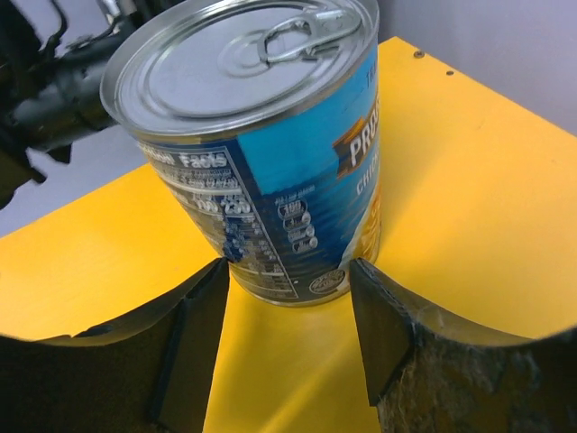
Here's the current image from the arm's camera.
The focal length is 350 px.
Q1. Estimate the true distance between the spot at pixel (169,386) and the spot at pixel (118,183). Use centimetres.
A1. Just about 20.8 cm.

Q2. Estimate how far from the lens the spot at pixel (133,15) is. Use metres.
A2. I'd estimate 0.207 m.

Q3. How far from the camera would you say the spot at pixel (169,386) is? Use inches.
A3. 3.0 in from the camera.

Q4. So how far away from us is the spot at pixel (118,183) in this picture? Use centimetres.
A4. It's roughly 25.0 cm from the lens.

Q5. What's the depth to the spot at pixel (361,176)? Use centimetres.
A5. Around 11.8 cm.

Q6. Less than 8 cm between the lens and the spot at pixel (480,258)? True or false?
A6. false

